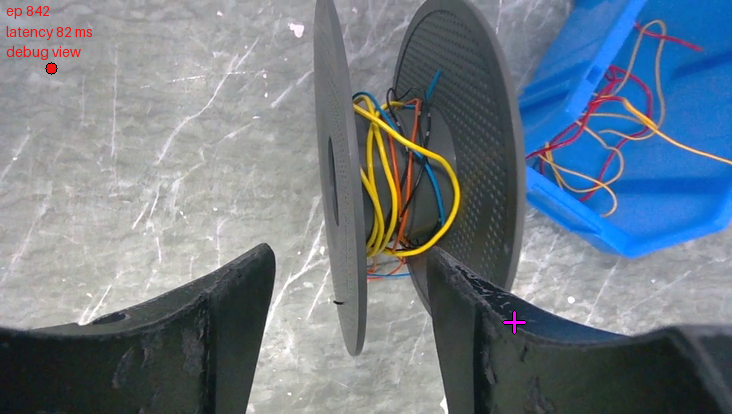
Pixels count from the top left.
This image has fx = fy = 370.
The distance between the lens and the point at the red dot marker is 11.2 in.
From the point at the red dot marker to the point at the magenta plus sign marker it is 14.5 in.
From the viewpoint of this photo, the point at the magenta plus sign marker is 3.0 in away.
